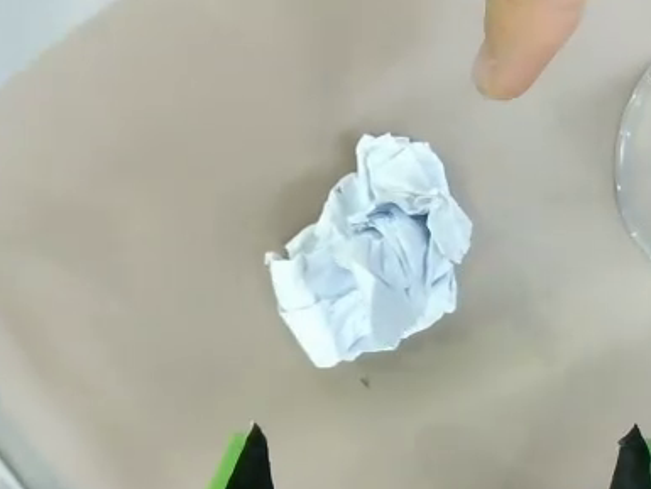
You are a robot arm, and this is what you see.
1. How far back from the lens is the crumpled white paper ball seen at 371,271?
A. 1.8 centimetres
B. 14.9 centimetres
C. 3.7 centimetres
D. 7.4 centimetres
B.
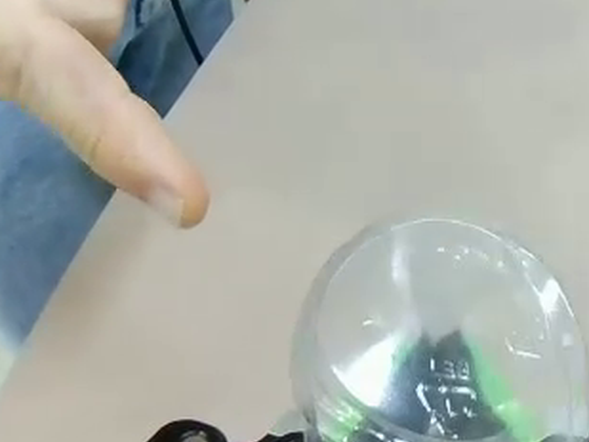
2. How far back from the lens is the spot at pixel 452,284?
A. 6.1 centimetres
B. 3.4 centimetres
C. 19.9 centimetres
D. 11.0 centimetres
D.
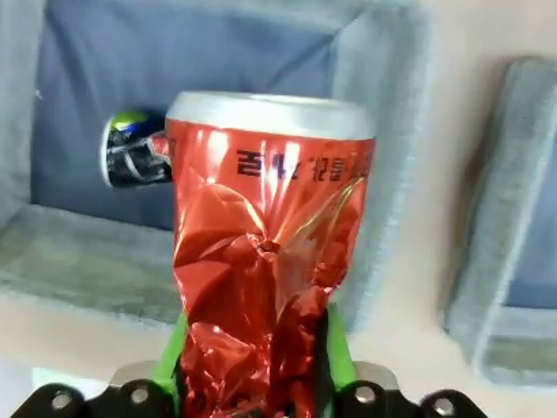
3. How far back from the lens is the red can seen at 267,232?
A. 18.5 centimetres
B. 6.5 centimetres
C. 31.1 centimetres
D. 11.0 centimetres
D.
